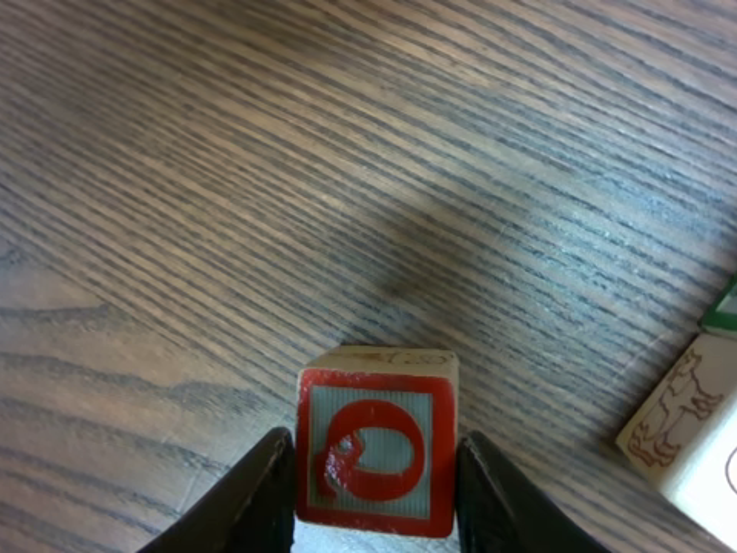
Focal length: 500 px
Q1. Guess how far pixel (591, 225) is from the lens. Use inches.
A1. Approximately 4.4 in.

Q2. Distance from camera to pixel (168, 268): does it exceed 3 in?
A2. yes

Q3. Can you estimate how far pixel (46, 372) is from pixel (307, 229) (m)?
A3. ~0.085 m

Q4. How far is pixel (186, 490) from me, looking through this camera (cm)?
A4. That's 13.1 cm.

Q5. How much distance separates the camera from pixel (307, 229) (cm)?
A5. The camera is 12.5 cm from pixel (307, 229).

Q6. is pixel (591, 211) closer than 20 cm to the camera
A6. yes

